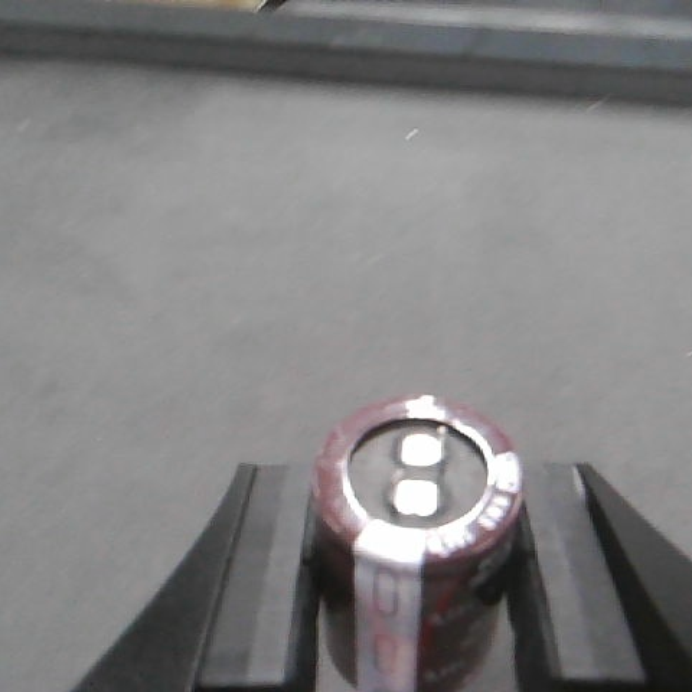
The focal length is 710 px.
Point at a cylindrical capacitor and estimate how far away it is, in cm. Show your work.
Pixel: (418, 479)
Endpoints: (317, 543), (511, 543)
Size in pixels = 511 - 317 = 194 px
Real size ≈ 2.6 cm
Distance = focal length · real size / size in pixels = 710 · 2.6 / 194 = 9.5 cm
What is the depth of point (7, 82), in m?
0.812
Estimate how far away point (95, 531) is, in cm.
39.5
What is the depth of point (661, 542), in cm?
9.2
